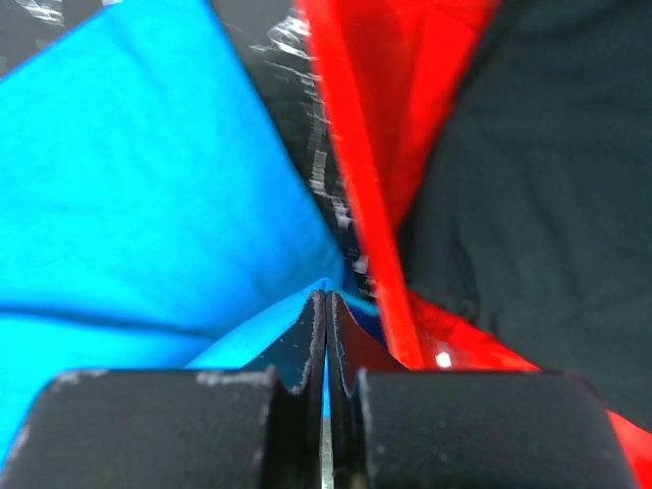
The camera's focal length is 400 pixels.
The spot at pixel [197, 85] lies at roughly 0.248 metres from the camera.
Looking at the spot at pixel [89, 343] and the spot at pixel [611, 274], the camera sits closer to the spot at pixel [611, 274].
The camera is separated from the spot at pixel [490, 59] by 0.207 metres.
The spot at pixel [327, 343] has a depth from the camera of 0.097 metres.
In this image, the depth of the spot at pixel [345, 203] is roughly 0.260 metres.
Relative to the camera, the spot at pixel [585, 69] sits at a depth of 0.203 metres.
